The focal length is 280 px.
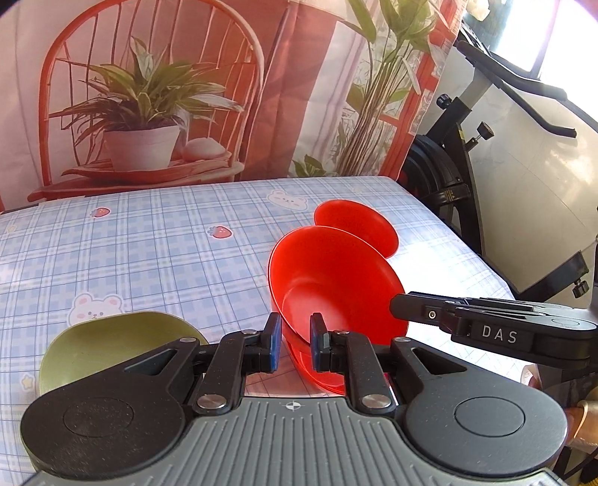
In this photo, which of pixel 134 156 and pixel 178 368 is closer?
pixel 178 368

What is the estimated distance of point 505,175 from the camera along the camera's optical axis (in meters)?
0.768

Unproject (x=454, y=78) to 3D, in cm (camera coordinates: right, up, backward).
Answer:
(49.3, 53.2, -63.8)

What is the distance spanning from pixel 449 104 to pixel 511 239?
0.501 meters

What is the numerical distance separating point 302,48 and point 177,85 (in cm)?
22.4

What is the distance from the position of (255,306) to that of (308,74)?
427 millimetres

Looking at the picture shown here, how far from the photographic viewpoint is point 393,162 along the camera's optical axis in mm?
729

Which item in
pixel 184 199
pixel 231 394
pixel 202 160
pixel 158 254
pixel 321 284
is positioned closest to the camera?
pixel 231 394

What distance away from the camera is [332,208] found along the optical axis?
36.2cm

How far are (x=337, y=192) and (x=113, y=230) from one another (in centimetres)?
36.7

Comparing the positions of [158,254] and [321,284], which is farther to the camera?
[158,254]

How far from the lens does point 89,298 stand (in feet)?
0.724

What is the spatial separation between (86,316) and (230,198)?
0.845ft

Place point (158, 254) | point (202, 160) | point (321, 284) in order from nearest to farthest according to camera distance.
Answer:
point (321, 284) → point (158, 254) → point (202, 160)

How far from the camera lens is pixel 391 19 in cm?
40.0

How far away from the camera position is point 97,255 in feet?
0.850

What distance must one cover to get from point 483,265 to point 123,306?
1.902 ft

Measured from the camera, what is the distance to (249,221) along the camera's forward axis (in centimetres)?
36.8

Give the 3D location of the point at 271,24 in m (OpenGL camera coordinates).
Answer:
(-0.037, 0.366, -0.343)

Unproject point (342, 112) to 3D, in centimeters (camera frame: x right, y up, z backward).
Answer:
(10.4, 29.8, -54.7)

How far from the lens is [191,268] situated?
0.286m

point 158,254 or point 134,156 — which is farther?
point 134,156

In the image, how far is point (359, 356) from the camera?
81 millimetres
